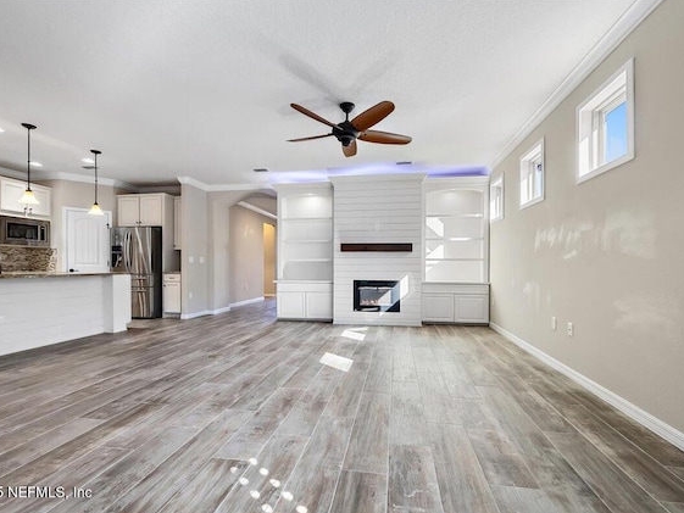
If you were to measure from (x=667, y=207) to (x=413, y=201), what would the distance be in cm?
401

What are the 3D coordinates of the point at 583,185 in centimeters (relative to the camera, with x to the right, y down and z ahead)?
(207, -61, 283)

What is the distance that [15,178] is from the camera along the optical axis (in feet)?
19.6

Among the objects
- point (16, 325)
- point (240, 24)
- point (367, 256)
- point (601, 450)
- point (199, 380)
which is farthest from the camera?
point (367, 256)

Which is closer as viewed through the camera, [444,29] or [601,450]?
[601,450]

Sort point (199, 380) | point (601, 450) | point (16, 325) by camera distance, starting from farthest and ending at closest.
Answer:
point (16, 325) → point (199, 380) → point (601, 450)

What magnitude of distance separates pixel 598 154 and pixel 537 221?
1100 millimetres

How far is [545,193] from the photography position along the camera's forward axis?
353cm

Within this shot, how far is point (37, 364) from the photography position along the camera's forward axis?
142 inches

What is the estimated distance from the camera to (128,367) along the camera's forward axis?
3482 mm

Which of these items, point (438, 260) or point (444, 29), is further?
point (438, 260)

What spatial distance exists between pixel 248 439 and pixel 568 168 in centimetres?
346

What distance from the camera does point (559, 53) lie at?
2614mm

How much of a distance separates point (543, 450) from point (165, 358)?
3.67 m

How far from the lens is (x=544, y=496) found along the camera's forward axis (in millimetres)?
1500

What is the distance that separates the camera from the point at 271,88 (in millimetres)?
3182

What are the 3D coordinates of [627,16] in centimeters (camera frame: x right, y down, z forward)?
(189, -159, 218)

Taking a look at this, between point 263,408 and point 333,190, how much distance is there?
453 cm

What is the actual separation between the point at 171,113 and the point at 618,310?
4.57 metres

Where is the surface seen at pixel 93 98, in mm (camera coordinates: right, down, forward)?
(-2465, -1572, 3359)

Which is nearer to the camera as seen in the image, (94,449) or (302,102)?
(94,449)

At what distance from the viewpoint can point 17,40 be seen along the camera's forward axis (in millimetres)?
2489

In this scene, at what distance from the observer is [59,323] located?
4.57m
